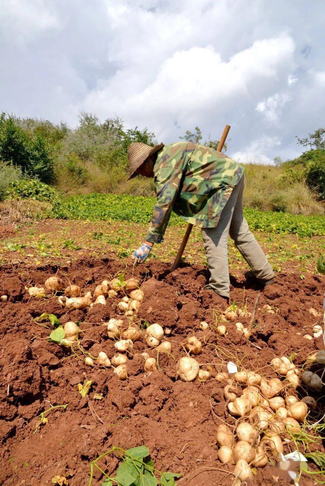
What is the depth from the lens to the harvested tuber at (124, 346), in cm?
253.3
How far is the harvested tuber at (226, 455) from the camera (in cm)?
175.9
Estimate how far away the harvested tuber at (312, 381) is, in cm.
228.1
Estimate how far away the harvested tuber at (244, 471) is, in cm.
166.9
